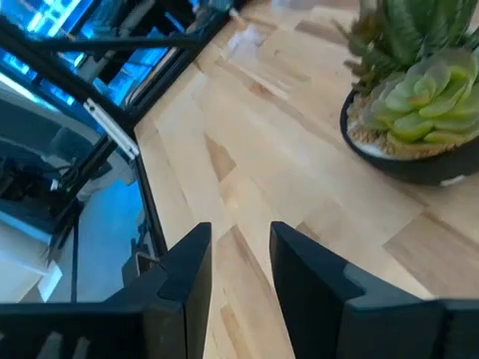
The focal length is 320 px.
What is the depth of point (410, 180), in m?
0.214
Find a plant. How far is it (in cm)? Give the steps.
Pixel: (430, 106)
Opposite edges: (412, 143), (469, 53)
Size in the image = √((469 - 412)² + (143 - 53)²) = 107 px
Physical size ≈ 5.7 cm
Distance = focal length × physical size / size in the image = 320 × 5.7 / 107 = 17.0 cm
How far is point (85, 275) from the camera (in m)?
2.394
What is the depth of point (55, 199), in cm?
75.1
